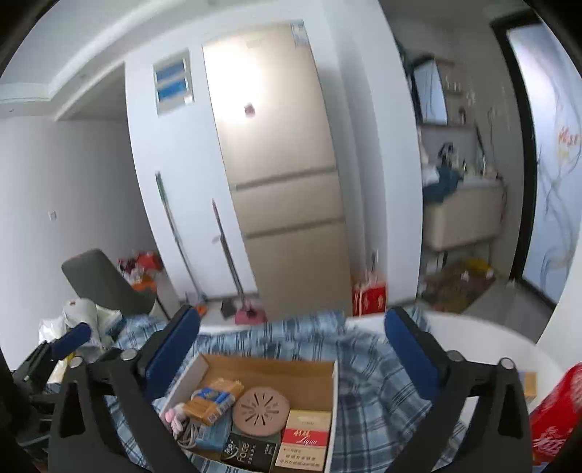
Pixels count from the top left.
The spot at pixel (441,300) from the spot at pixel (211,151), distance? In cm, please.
198.2
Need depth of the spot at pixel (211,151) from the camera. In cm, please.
142.0
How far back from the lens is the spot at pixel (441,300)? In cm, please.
133.3
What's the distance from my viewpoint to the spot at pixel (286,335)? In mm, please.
402
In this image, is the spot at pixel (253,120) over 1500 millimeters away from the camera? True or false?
false
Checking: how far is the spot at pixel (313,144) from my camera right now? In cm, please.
94.4
